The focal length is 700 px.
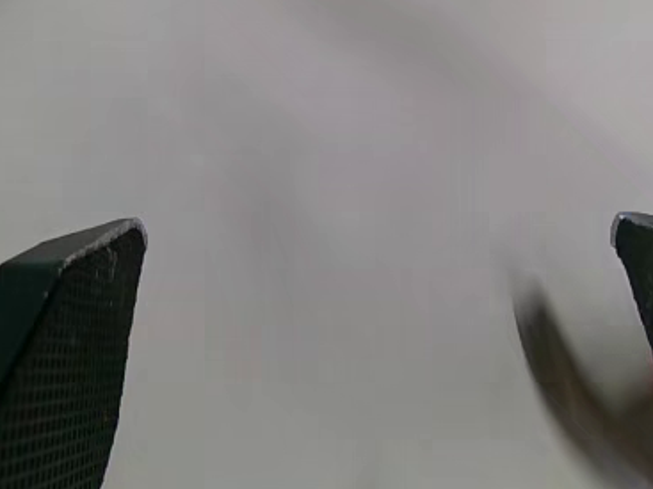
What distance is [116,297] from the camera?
0.090 meters

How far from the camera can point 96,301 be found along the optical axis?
0.081 metres

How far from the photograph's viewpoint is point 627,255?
0.324ft

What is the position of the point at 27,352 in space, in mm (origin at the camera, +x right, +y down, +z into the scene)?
(-27, 10, 63)

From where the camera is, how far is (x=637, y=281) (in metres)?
0.096

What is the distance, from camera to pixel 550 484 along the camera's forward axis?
6.07 inches

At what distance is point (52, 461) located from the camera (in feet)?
0.224

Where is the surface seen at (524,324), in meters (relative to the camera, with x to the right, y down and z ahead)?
(0.047, 0.019, 0.167)

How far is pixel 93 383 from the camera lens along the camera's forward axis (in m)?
0.079

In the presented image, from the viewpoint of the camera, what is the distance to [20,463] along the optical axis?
0.062 meters

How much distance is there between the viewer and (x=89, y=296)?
79mm
